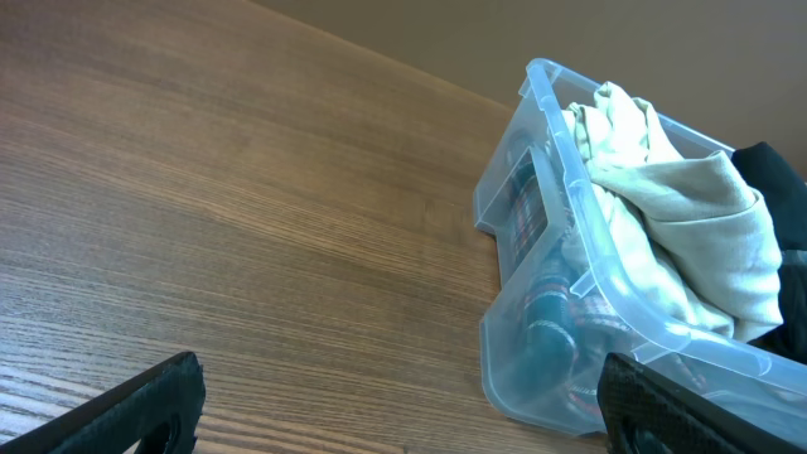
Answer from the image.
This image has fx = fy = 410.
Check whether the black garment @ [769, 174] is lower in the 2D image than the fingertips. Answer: No.
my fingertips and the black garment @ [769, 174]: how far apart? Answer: Distance is 381 millimeters.
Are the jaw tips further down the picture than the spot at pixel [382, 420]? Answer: No.
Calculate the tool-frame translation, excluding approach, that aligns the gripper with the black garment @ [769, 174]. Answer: Move 293 millimeters to the right and 32 millimeters down.
